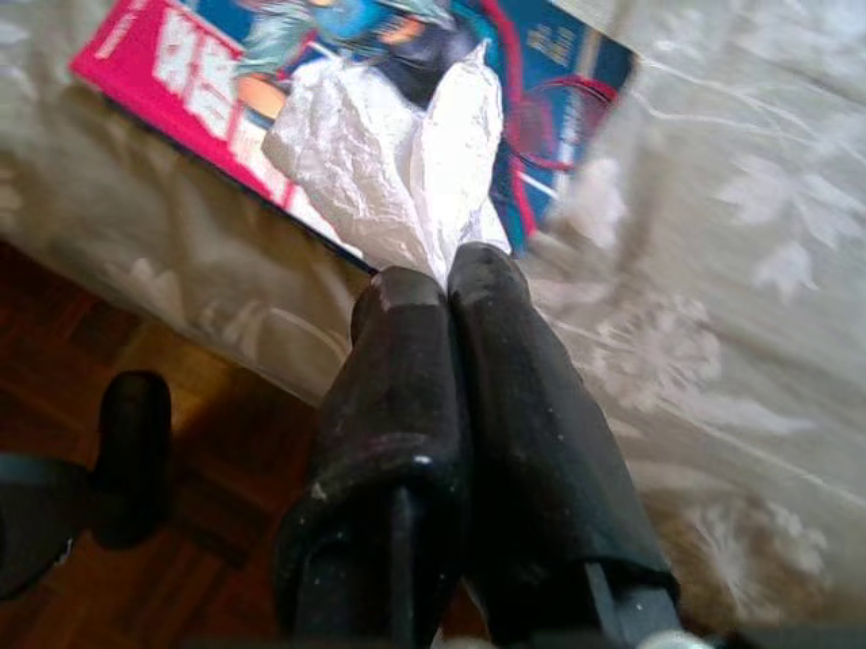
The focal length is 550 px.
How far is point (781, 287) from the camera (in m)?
0.258
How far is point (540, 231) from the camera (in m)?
0.234
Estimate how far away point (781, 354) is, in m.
0.259
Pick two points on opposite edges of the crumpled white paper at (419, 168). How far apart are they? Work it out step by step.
True span ~ 4.1 cm
Edges: (294, 181), (492, 161)
Span in the image = sqrt((492 - 294)**2 + (181 - 161)**2) = 199 px
